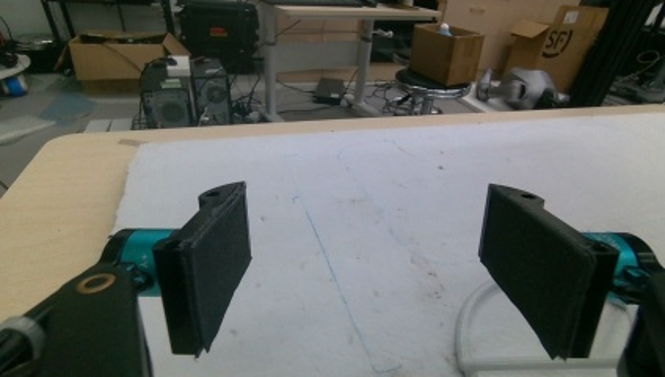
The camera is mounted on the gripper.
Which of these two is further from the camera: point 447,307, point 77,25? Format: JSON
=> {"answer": "point 77,25"}
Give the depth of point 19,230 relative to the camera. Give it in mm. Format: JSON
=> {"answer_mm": 249}
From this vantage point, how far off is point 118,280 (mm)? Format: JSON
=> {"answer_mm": 61}
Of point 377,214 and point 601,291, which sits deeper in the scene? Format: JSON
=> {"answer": "point 377,214"}
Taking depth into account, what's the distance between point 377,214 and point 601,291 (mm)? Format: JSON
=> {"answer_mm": 198}
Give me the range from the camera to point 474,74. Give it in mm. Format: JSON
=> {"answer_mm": 1353}
